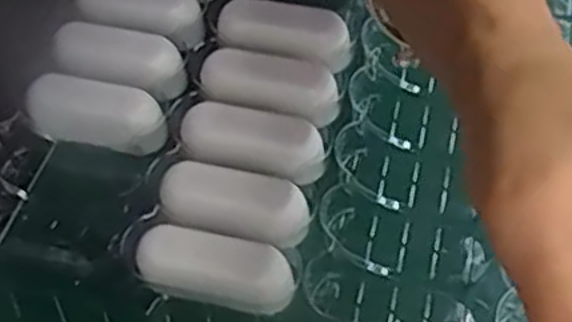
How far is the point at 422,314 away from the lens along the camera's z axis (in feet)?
1.119

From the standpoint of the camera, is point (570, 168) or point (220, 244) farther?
point (220, 244)

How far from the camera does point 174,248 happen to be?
1.097 ft

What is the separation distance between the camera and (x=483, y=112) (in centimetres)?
21.1

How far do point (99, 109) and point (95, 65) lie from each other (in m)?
0.026

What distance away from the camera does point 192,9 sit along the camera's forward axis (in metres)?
0.401

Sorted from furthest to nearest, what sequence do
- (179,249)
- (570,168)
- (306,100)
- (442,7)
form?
1. (306,100)
2. (179,249)
3. (442,7)
4. (570,168)

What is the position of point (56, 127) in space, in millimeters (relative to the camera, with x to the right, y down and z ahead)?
(-104, -15, 376)

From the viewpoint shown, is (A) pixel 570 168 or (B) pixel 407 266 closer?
(A) pixel 570 168

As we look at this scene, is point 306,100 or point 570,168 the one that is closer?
point 570,168

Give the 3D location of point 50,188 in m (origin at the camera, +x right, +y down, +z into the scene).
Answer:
(-0.108, 0.012, 0.378)

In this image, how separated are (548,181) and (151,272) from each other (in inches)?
7.89

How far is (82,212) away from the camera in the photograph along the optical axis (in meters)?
0.372

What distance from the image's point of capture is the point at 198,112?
0.367m

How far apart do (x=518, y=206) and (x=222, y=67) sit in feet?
0.741

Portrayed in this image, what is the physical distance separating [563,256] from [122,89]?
0.820 ft

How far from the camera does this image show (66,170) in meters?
0.384

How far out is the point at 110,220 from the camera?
372 millimetres

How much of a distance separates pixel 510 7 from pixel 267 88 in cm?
15.4

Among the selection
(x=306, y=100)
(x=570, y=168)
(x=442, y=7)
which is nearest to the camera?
(x=570, y=168)

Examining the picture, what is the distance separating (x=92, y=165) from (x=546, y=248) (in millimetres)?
262

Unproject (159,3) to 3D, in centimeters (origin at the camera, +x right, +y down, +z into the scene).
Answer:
(-6.1, -7.6, 39.6)

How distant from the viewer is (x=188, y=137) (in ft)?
1.187
